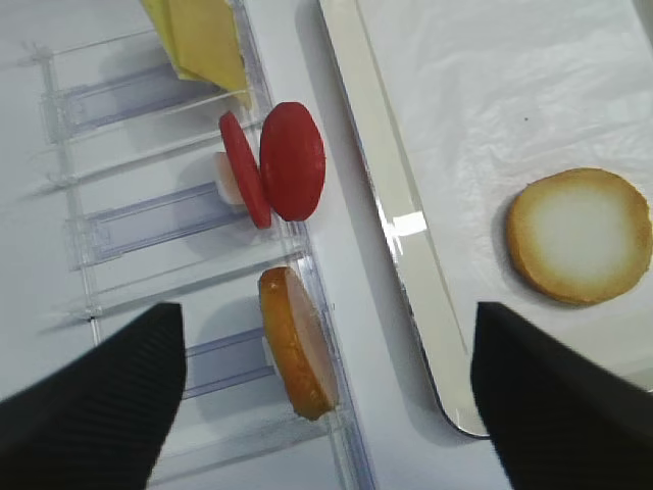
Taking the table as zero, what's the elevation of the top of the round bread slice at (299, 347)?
approx. 10.2 cm
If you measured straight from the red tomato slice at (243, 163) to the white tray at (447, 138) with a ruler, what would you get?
approx. 16.0 cm
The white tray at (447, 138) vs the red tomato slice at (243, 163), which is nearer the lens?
the red tomato slice
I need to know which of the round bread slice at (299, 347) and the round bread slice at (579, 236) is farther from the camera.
the round bread slice at (579, 236)
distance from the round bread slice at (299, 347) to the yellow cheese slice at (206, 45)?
approx. 22.0 cm
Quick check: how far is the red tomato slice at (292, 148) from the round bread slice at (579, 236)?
approx. 20.6 cm
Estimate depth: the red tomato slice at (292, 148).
approx. 33.0 cm
